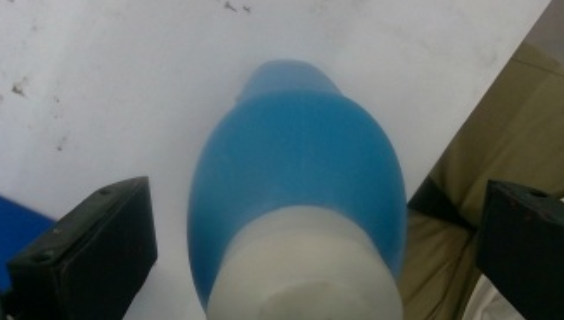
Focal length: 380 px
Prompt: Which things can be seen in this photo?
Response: A blue bottle-like object with a whitish top, two black gripper fingers, a marked white surface, some olive-brown fabric and a bit of something blue at the left edge.

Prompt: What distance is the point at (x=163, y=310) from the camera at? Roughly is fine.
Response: Somewhere near 28 centimeters.

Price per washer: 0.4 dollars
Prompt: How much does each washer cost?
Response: 0.4 dollars

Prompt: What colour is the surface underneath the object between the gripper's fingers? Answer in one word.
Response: White

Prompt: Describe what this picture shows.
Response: A close-up view from a gripper shows a rounded blue object with a whitish cap-like end between two black fingers, over a white surface with olive-brown fabric at the right.

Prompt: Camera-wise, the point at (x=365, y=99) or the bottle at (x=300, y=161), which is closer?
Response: I'd say the bottle at (x=300, y=161).

